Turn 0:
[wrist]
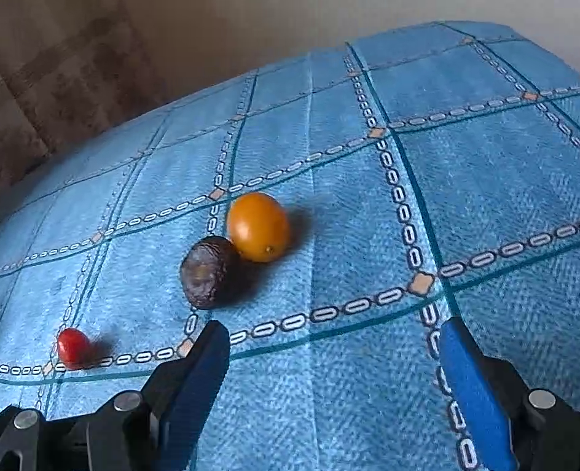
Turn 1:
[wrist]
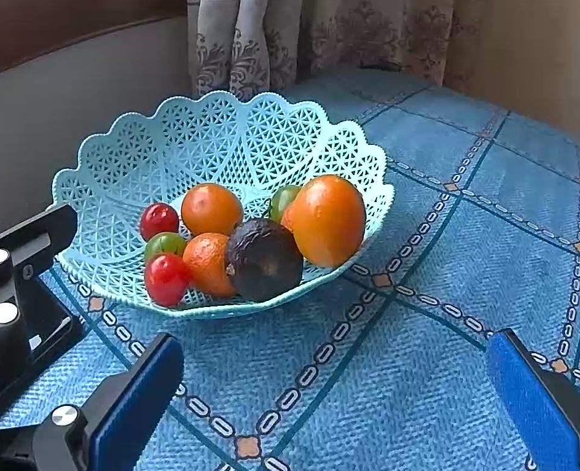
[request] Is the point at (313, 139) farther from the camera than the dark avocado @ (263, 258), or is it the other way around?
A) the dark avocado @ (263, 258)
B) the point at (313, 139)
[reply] B
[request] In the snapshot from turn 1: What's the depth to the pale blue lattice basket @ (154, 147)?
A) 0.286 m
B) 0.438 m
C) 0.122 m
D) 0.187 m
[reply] A
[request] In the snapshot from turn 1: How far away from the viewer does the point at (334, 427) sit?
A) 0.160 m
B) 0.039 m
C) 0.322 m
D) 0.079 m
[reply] A
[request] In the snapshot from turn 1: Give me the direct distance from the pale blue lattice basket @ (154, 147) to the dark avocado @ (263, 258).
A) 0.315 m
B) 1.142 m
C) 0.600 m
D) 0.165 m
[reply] D
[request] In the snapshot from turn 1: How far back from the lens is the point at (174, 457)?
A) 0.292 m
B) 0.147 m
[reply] B
